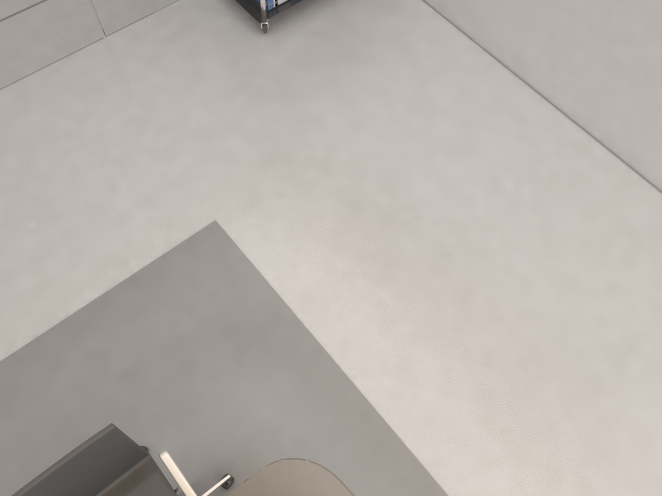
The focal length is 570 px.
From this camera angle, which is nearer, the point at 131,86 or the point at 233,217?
the point at 233,217

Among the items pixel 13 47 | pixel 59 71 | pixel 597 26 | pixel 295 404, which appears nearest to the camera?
pixel 295 404

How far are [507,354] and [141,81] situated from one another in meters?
2.66

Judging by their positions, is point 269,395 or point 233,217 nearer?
point 269,395

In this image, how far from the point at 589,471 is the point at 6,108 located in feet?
12.1

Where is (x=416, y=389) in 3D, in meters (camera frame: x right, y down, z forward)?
(0.41, 0.68, 2.74)

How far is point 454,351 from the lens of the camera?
2833 mm

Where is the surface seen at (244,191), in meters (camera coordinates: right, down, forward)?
(-0.49, -0.32, 3.20)

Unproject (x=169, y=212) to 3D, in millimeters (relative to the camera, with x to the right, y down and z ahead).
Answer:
(-883, -196, 3126)

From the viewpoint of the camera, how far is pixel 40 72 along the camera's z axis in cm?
353

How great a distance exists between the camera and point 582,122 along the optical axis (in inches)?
137

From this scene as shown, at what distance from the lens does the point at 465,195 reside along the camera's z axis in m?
3.24

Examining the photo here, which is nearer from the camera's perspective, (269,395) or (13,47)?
(269,395)

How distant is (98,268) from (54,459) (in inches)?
36.6

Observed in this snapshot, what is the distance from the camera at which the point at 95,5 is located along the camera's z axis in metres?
3.47

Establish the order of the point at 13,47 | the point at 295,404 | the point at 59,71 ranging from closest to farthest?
the point at 295,404 → the point at 13,47 → the point at 59,71

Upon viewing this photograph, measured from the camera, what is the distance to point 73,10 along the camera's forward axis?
11.1 feet

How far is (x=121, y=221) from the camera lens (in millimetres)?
3089

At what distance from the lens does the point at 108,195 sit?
3159 millimetres

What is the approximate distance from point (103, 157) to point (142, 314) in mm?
1014

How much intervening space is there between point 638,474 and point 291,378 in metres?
1.64

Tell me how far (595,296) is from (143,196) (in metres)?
2.48

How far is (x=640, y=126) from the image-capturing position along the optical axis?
10.4ft
